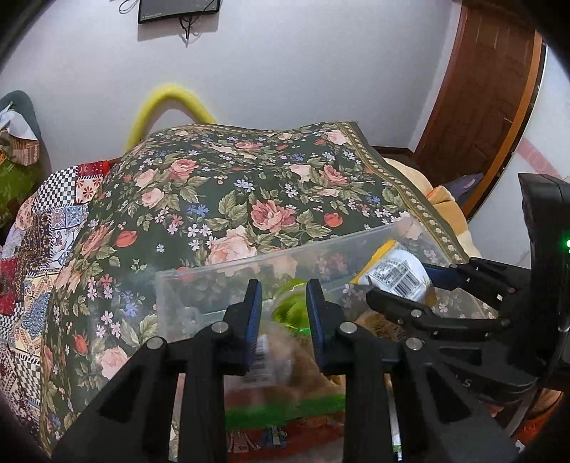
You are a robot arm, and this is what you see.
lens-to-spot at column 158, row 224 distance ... 0.22 meters
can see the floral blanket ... 1
